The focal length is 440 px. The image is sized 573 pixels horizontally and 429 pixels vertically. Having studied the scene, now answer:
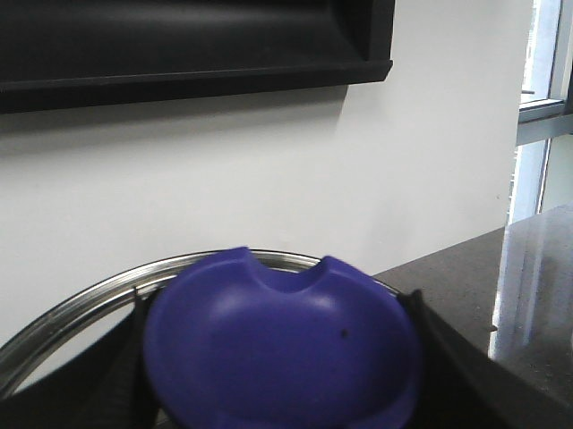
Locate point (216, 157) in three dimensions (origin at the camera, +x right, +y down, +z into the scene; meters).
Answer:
(-0.081, -0.045, 0.504)

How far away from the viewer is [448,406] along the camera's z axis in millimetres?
79

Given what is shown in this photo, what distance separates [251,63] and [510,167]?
0.590m

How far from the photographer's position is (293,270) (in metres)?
0.206

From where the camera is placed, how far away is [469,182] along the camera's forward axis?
763mm

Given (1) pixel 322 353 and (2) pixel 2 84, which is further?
(2) pixel 2 84

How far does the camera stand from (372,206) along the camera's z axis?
2.142 feet

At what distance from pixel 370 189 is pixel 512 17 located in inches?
14.40

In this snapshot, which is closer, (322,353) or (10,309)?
(322,353)

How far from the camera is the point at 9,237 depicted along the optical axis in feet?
1.360

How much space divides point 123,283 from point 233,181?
0.356 metres

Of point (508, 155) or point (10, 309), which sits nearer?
point (10, 309)

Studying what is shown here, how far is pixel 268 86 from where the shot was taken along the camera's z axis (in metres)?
0.442

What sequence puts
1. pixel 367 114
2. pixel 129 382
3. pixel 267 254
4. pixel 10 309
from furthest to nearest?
pixel 367 114 → pixel 10 309 → pixel 267 254 → pixel 129 382

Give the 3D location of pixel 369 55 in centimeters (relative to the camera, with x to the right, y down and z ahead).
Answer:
(9.0, -15.5, 48.6)

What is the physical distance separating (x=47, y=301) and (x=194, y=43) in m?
0.295

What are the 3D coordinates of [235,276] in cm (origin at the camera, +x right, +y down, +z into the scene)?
(-1.2, 1.9, 10.3)

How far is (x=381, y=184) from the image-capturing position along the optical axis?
0.652 m

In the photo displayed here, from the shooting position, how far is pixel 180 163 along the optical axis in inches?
19.04

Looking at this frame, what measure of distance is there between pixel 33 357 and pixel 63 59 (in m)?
0.278

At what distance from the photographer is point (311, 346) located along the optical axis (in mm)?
94

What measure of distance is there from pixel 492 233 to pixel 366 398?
805 millimetres

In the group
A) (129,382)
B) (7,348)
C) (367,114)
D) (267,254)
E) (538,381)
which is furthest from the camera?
(367,114)
